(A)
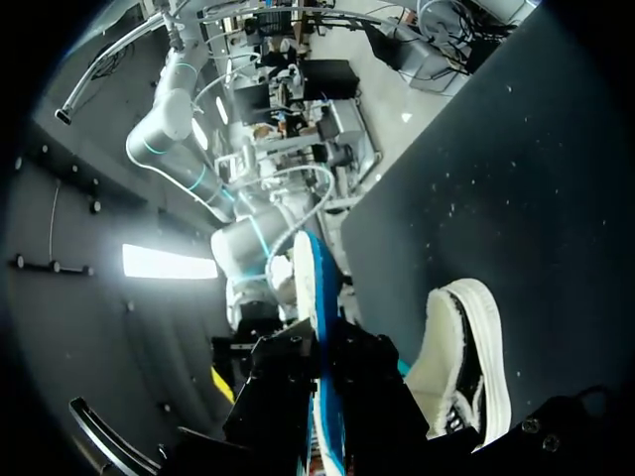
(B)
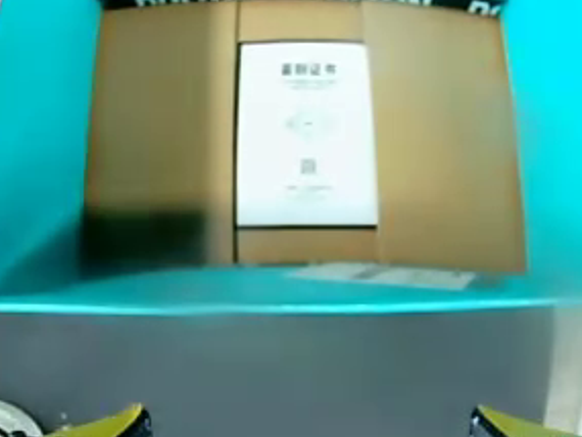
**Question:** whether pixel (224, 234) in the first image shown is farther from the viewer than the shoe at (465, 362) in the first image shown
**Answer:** Yes

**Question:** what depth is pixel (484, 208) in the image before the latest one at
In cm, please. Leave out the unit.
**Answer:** 15.5

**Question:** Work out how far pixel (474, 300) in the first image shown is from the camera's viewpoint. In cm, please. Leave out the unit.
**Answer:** 16.0

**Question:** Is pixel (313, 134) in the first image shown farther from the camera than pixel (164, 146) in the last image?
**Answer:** Yes

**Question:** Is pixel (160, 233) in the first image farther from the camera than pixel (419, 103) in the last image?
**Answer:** Yes

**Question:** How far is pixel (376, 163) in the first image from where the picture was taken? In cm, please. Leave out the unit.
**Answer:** 176.3

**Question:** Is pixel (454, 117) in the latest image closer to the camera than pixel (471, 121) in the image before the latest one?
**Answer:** No

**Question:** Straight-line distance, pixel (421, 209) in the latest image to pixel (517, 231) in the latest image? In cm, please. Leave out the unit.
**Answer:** 9.0

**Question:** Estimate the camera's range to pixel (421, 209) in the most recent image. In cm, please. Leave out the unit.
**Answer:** 34.5

